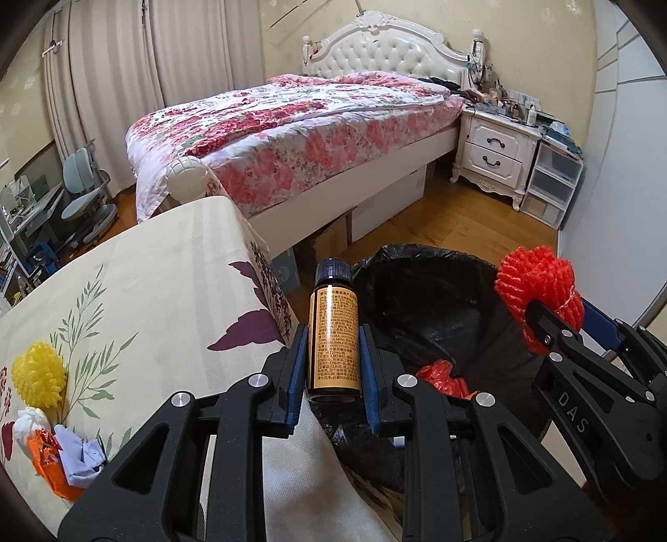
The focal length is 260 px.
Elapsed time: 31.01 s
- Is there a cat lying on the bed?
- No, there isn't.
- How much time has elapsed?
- 31.01 s
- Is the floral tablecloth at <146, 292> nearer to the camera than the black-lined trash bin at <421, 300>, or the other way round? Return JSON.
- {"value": "floral tablecloth"}
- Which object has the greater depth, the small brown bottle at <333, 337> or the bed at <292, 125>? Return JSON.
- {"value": "bed"}
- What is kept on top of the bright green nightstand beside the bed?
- The nightstand beside the bed is white, not bright green, and it has assorted small items on top.
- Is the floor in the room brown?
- Yes, it is.
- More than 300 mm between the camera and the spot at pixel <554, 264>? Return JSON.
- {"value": false}
